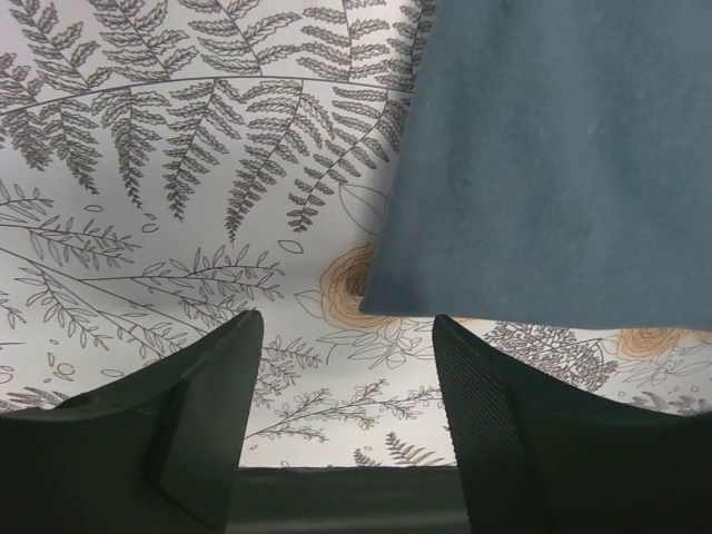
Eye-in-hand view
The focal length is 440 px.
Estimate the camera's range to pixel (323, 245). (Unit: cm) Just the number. 15.4
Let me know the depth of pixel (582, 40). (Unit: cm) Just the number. 11.5
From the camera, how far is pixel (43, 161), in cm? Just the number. 12.5
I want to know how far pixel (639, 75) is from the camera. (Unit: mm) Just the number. 124
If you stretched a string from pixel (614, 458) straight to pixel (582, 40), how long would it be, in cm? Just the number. 11.1
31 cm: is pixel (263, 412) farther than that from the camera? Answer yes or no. no
